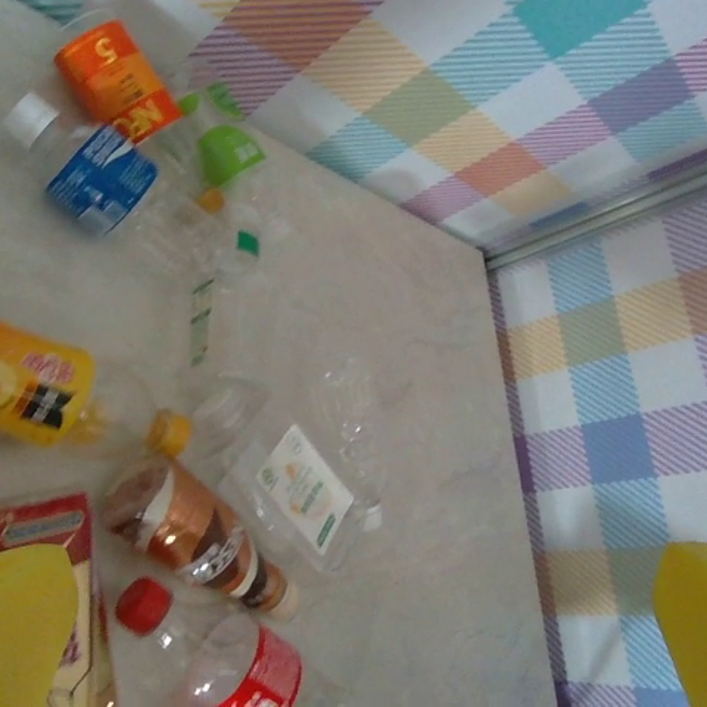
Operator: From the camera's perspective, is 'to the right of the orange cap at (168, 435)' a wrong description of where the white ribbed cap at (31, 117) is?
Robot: yes
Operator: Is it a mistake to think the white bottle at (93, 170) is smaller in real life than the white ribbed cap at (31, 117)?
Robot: yes
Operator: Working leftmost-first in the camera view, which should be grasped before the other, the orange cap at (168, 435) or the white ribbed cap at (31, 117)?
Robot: the white ribbed cap
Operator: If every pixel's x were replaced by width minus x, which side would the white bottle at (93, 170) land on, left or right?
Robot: right
